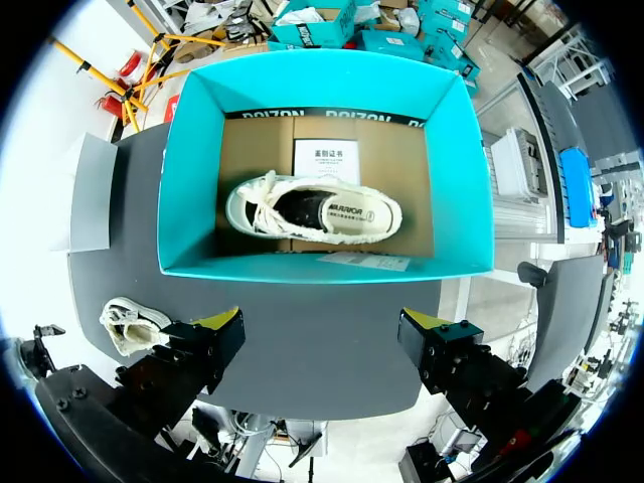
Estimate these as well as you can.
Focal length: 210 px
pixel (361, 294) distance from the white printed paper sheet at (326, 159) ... 238 millimetres
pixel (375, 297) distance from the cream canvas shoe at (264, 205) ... 235 millimetres
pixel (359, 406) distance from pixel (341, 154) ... 513 millimetres
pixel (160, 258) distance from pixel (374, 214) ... 288 millimetres
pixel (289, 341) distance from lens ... 349 millimetres
